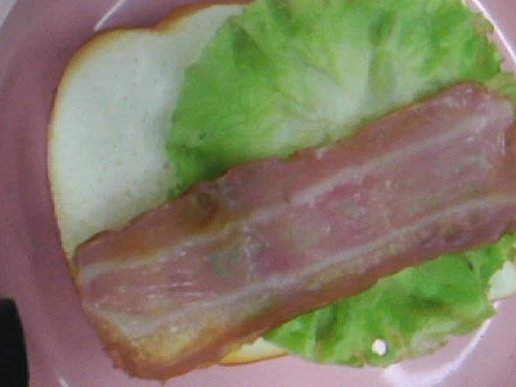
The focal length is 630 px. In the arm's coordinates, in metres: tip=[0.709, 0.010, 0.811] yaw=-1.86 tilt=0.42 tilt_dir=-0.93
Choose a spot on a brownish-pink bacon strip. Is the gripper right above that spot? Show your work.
Brownish-pink bacon strip: at (265, 243)
Where the gripper would land: (226, 288)
Gap right in the picture ≈ 0.010 m
Gap up in the picture ≈ 0.011 m
Picture right, in the arm's axes = (cos(yaw), sin(yaw)) = (cos(-1.86), sin(-1.86)) = (-0.285, -0.958)
Picture up, in the arm's axes = (-sin(yaw), cos(yaw)) = (0.958, -0.285)
Move = gap right × picture right + gap up × picture up = 0.010 × (-0.285, -0.958) + 0.011 × (0.958, -0.285) = (0.008, -0.013) m
New position = tip + move = (0.709, 0.010) + (0.008, -0.013) = (0.717, -0.003) m
Distance to move = √(0.008² + (-0.013)²) = 0.015 m
Lined up (within 0.02 m)? 0.015 < 0.02, so yes
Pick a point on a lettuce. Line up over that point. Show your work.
Lettuce: at (350, 41)
Where the gripper would land: (226, 288)
Gap right in the picture ≈ 0.037 m
Gap up in the picture ≈ 0.068 m
Picture right, in the arm's axes = (cos(yaw), sin(yaw)) = (cos(-1.86), sin(-1.86)) = (-0.285, -0.958)
Picture up, in the arm's axes = (-sin(yaw), cos(yaw)) = (0.958, -0.285)
Move = gap right × picture right + gap up × picture up = 0.037 × (-0.285, -0.958) + 0.068 × (0.958, -0.285) = (0.055, -0.055) m
New position = tip + move = (0.709, 0.010) + (0.055, -0.055) = (0.764, -0.045) m
Distance to move = √(0.055² + (-0.055)²) = 0.078 m
Lined up to begin with (within 0.02 m)? 0.078 ≥ 0.02, so no
